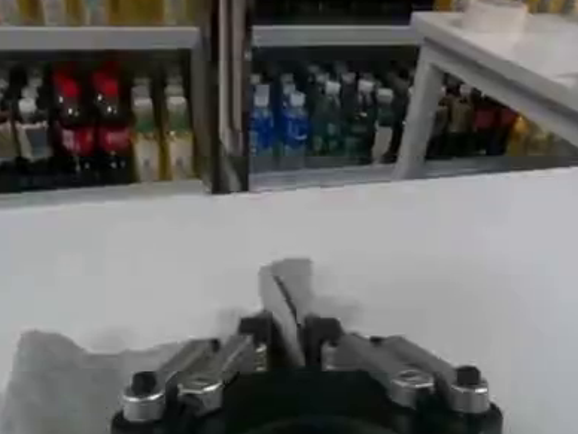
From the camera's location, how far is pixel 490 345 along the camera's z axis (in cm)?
20.1

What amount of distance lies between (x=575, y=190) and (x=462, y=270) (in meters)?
0.130

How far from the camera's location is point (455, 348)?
0.652ft

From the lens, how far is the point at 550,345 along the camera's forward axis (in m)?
0.205

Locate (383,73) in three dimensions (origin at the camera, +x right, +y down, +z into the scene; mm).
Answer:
(214, -324, 1127)

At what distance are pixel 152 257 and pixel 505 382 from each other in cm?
15.7

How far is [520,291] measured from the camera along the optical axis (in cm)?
23.0

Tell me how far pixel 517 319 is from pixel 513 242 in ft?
0.192

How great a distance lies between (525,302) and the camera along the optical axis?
0.736ft

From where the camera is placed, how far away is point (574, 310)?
22.3 cm

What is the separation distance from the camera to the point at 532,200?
0.296 meters

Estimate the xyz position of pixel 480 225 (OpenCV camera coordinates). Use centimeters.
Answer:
(10.4, 0.5, 27.0)

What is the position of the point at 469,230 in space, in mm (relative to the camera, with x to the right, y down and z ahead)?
(97, 7, 266)

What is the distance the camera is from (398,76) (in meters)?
1.130

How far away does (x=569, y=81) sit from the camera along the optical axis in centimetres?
62.0

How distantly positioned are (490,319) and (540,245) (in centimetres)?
7.2
